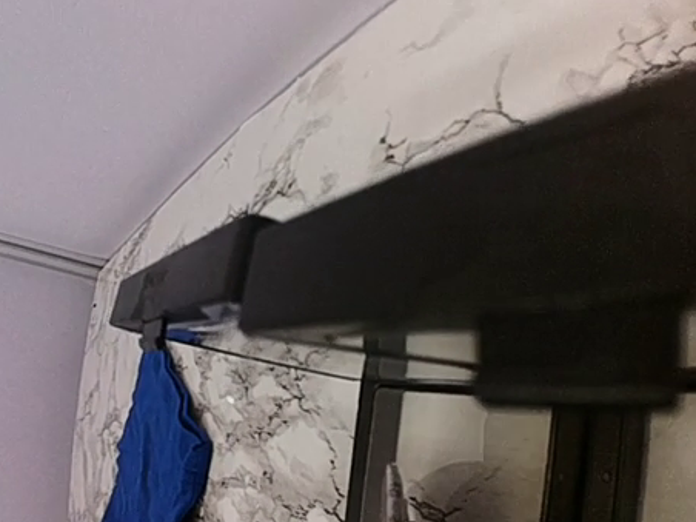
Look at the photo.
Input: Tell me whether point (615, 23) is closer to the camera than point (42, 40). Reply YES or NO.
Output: YES.
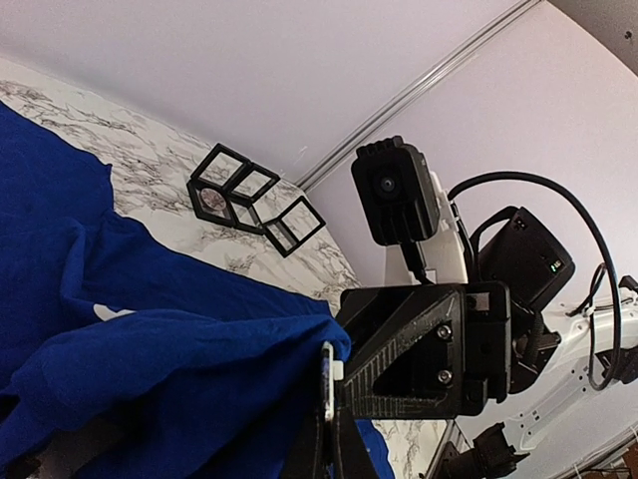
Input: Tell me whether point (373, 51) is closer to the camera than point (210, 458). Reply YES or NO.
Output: NO.
